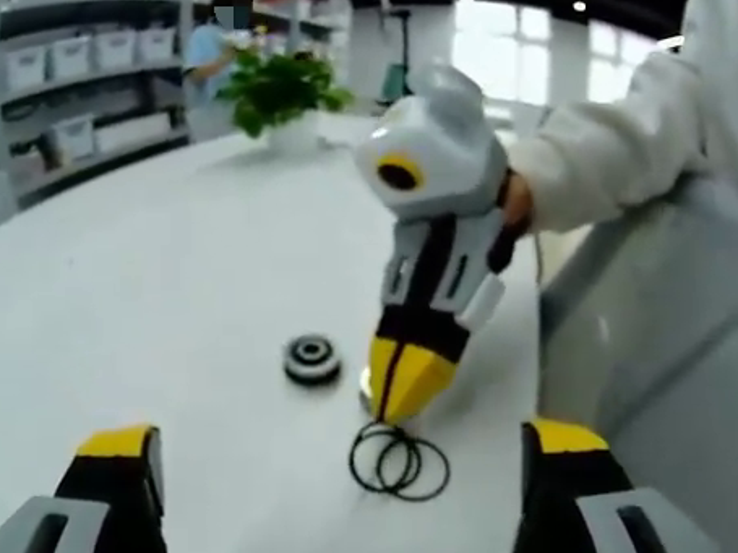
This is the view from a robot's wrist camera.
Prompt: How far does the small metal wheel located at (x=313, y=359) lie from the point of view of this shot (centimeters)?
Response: 23.5 centimeters.

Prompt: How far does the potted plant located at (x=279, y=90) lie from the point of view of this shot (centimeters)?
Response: 77.1 centimeters.

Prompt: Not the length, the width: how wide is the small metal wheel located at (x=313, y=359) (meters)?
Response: 0.037 meters.

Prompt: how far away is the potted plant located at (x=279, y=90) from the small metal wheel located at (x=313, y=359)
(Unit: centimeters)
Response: 74.9 centimeters.

